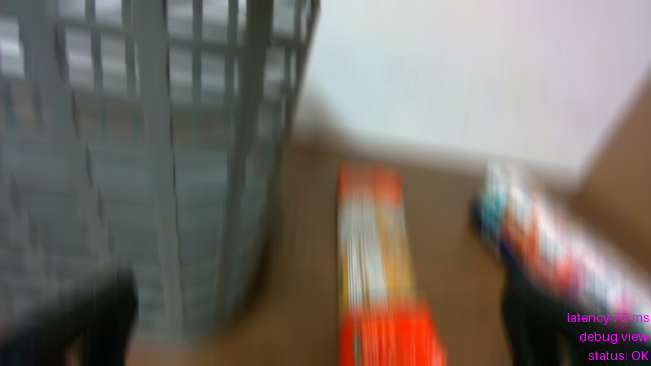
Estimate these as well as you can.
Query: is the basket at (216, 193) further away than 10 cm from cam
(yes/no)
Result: Yes.
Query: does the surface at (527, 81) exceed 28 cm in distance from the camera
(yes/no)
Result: Yes.
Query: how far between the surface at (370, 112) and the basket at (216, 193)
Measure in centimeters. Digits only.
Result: 48.7
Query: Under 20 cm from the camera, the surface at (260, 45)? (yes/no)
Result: Yes.
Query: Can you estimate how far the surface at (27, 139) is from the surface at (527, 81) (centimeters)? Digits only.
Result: 66.7
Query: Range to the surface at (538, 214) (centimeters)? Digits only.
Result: 37.3
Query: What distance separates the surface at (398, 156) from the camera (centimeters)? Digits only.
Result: 62.0
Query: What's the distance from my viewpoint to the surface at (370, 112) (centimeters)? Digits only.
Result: 60.8
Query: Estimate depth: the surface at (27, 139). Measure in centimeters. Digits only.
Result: 13.5
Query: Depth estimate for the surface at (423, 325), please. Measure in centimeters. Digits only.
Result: 24.4
